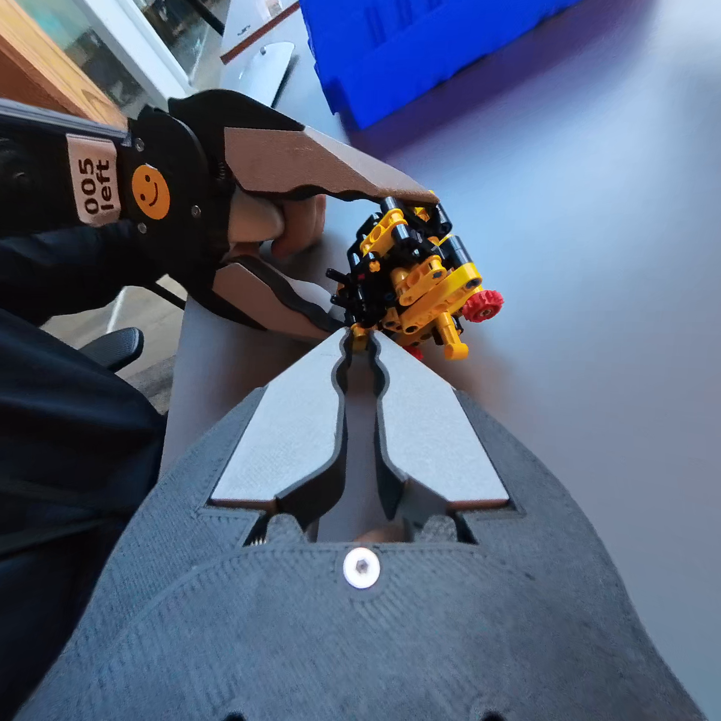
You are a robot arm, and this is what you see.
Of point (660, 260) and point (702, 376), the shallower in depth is point (702, 376).
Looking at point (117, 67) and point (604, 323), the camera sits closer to point (604, 323).
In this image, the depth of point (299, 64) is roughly 45.5 centimetres.
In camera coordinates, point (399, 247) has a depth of 11.5 centimetres.
